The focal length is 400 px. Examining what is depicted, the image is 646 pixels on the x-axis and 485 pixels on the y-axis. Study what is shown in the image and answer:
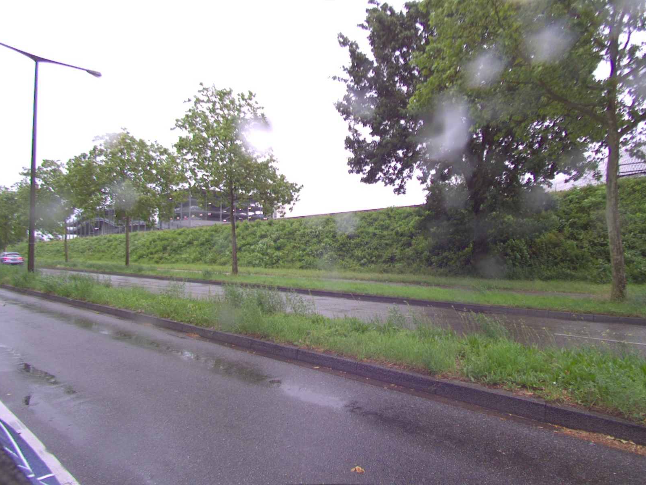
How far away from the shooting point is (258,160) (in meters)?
22.1

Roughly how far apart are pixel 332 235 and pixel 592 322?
94.2ft

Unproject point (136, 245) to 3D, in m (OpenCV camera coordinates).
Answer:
(-29.59, 0.50, 64.84)

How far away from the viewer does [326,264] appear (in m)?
33.4

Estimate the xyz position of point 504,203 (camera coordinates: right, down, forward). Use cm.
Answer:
(968, -201, 2116)

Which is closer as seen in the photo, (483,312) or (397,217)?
(483,312)

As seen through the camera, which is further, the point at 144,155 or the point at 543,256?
the point at 144,155

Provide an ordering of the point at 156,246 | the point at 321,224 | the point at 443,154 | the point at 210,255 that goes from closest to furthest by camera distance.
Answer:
the point at 443,154
the point at 321,224
the point at 210,255
the point at 156,246

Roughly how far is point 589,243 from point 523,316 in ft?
49.3

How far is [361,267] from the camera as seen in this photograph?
1251 inches

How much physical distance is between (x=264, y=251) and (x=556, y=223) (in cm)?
2652

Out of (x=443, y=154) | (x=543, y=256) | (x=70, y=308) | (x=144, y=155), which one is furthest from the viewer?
(x=144, y=155)

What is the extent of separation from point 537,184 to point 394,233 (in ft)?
40.2

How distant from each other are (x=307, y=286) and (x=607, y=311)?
10555mm

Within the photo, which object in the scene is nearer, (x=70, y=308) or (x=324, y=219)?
(x=70, y=308)

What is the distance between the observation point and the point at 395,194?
2392 cm

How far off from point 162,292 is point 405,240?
76.3 feet

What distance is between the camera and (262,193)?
25371mm

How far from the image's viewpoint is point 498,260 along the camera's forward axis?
24.8 m

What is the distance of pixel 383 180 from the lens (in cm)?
2603

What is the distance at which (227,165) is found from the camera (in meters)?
20.8

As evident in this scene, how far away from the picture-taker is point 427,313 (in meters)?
10.9

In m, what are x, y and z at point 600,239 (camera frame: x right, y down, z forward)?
(15.46, -0.17, 22.05)
